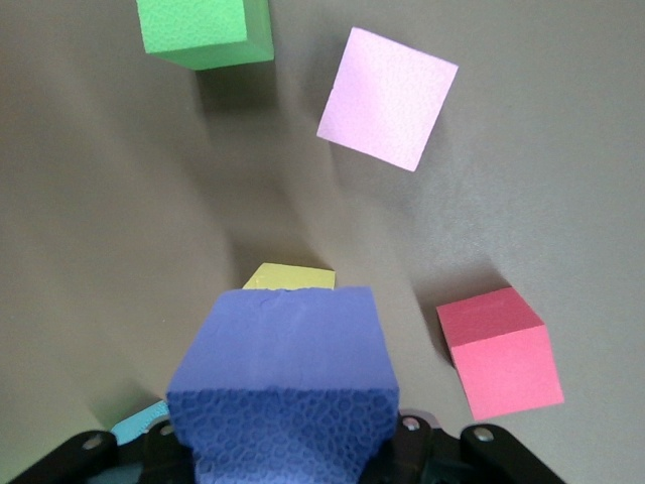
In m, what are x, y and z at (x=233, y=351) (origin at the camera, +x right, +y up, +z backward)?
(-0.027, -0.032, -0.115)

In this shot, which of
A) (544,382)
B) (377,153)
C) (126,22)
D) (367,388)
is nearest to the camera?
(367,388)

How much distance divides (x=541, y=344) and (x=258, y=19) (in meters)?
0.264

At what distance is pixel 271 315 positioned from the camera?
135 millimetres

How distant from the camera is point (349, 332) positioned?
0.126m

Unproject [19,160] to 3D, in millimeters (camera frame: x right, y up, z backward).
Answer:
(-243, 66, -308)

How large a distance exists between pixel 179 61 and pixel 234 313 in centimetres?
18.2

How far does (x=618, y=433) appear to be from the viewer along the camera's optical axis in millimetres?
319

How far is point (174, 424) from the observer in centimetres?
10.3

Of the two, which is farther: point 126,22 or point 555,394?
point 126,22

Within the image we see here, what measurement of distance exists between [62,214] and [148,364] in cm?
14.7

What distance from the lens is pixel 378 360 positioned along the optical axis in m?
0.112

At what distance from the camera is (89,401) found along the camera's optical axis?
1.203ft

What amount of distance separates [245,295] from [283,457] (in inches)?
2.42

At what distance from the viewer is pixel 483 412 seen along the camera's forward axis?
0.845 ft

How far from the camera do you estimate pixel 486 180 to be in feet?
0.904

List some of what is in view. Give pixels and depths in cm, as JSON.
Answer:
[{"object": "yellow block", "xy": [291, 274], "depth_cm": 29.0}, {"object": "purple block", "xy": [283, 393], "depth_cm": 10.0}]
